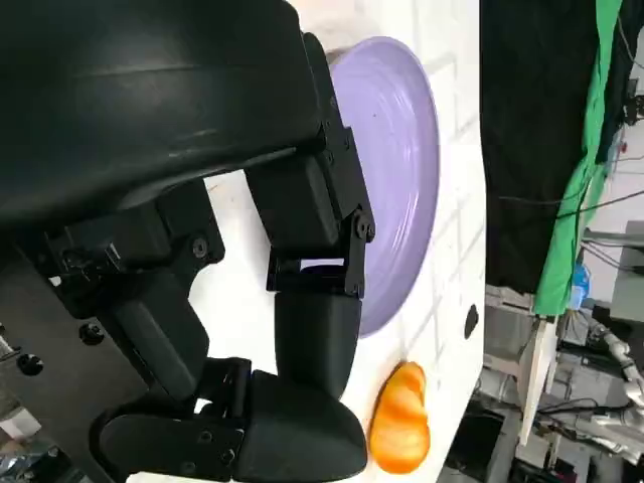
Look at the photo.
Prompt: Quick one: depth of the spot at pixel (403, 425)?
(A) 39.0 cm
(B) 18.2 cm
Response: A

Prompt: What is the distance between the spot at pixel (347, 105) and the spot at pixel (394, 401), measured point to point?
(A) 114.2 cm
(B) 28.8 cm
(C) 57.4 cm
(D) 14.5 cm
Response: B

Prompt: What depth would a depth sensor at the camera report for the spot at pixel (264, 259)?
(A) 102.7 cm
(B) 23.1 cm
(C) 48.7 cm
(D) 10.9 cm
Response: B

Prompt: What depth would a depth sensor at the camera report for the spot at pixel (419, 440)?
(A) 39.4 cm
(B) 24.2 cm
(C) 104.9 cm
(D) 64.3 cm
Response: A

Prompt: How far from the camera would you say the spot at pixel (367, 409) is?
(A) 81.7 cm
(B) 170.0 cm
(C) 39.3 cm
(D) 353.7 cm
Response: C

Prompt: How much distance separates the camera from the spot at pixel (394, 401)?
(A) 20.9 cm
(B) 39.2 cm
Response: B

